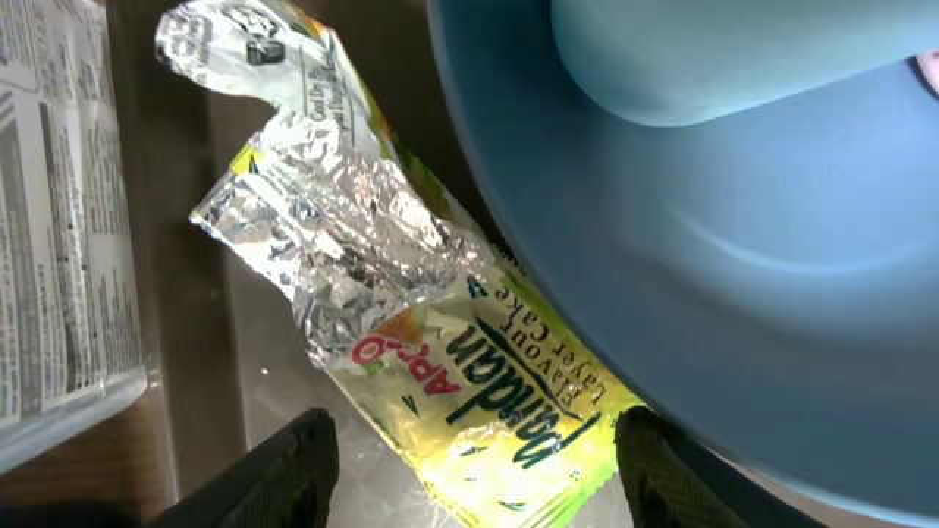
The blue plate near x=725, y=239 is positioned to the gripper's right.
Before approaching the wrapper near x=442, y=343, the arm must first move 0.7 centimetres left and 0.4 centimetres up.
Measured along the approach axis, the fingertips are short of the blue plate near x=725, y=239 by 4.3 centimetres.
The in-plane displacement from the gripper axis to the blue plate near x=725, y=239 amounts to 6.7 centimetres right and 2.4 centimetres up.
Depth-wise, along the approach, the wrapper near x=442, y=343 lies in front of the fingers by 2.5 centimetres.
